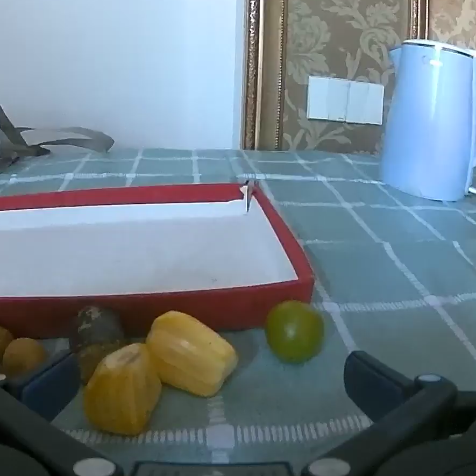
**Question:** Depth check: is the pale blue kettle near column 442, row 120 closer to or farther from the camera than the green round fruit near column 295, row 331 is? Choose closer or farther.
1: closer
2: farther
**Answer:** 2

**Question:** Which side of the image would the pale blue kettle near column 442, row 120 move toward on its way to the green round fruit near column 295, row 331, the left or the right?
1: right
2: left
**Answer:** 2

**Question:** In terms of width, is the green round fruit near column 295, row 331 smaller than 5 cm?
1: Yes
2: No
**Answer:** 1

